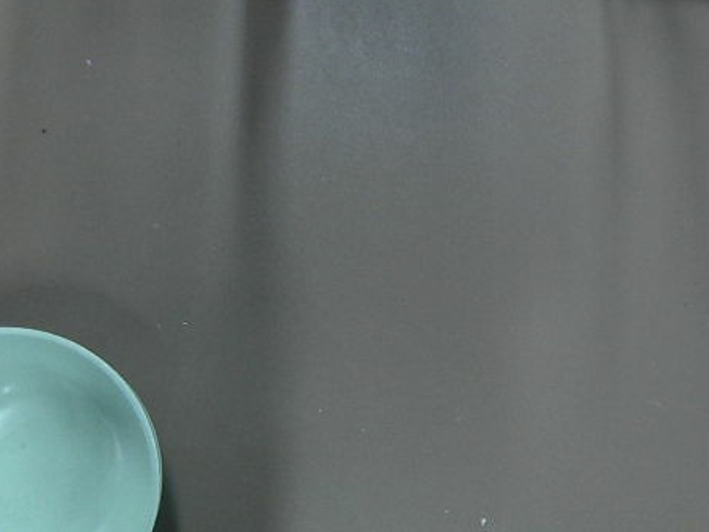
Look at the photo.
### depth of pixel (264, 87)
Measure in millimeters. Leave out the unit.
401

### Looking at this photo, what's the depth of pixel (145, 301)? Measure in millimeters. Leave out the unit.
383

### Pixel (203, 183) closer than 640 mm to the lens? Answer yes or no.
yes

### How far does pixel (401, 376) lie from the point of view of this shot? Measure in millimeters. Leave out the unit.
376

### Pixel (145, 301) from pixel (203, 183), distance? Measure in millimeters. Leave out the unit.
69

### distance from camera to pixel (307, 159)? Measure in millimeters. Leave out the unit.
395

